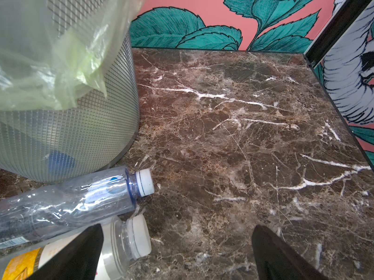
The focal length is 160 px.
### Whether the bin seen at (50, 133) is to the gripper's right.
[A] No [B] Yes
A

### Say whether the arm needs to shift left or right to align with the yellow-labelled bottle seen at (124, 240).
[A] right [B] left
B

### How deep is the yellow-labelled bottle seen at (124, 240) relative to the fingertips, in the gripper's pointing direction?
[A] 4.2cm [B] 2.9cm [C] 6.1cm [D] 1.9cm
A

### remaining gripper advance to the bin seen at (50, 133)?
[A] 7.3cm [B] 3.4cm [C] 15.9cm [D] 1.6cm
A

